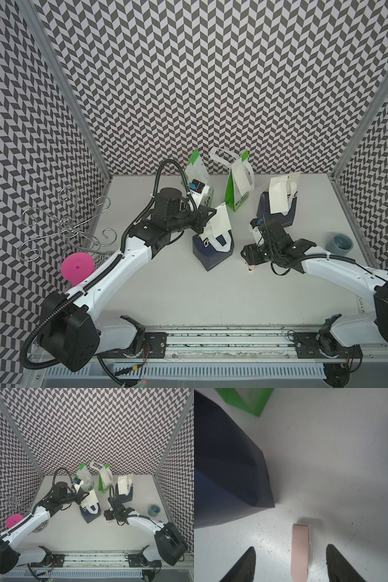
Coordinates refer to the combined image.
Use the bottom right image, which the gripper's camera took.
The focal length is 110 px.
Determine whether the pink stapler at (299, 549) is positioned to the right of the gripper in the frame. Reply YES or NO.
YES
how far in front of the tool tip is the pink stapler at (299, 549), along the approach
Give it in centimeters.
3.4 centimetres
